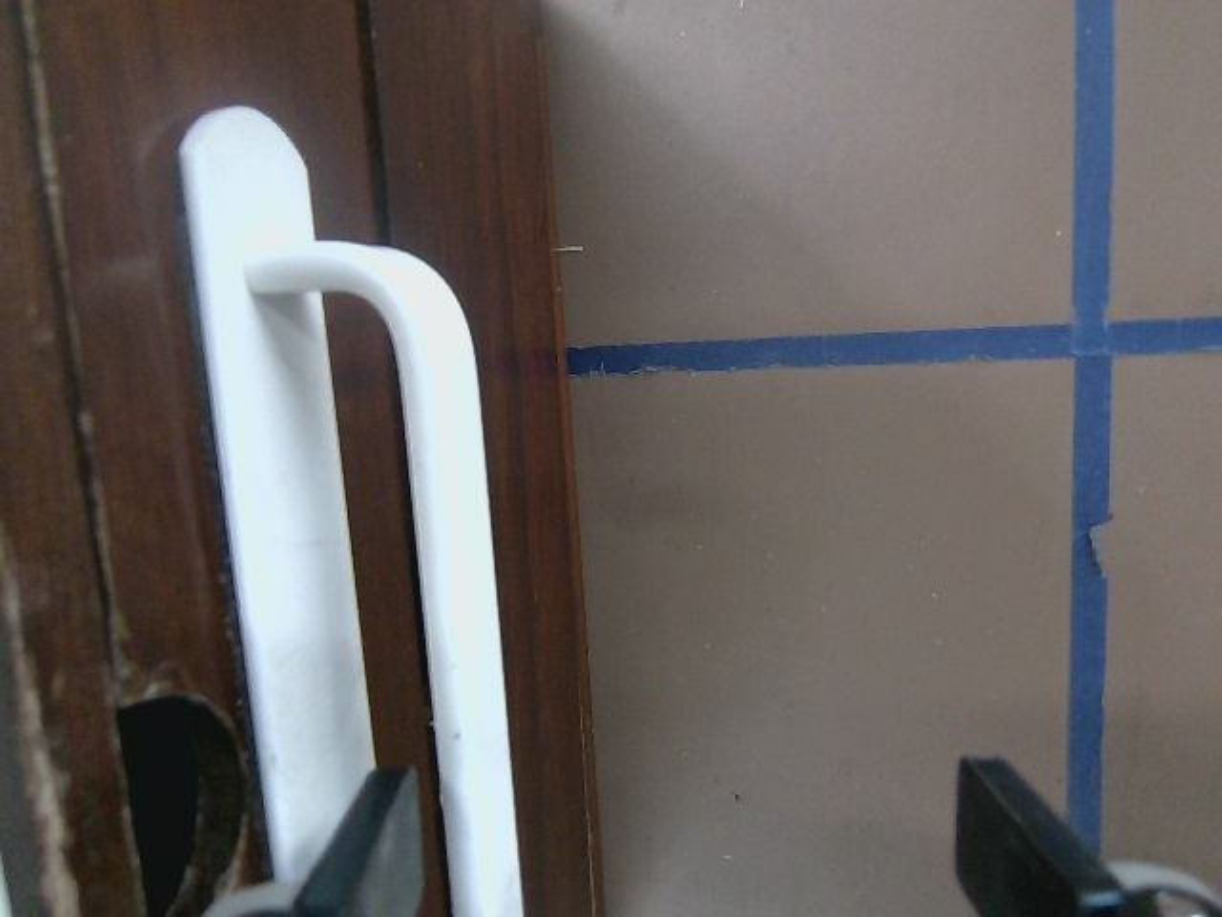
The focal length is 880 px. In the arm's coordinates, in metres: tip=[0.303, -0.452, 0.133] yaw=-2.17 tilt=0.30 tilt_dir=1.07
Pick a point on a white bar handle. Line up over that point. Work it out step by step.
White bar handle: at (260, 262)
Where the gripper would land: (773, 587)
Error right in the picture ≈ -0.057 m
Error up in the picture ≈ 0.093 m
Picture right, in the arm's axes = (cos(yaw), sin(yaw)) = (cos(-2.17), sin(-2.17)) = (-0.564, -0.826)
Picture up, in the arm's axes = (-sin(yaw), cos(yaw)) = (0.826, -0.564)
Move = error right × picture right + error up × picture up = -0.057 × (-0.564, -0.826) + 0.093 × (0.826, -0.564) = (0.109, -0.005) m
Goal = tip + move = (0.303, -0.452) + (0.109, -0.005) = (0.412, -0.457) m
Length of the move = √(0.109² + (-0.005)²) = 0.109 m
Lined up before moving (within 0.02 m)? 0.109 ≥ 0.02, so no
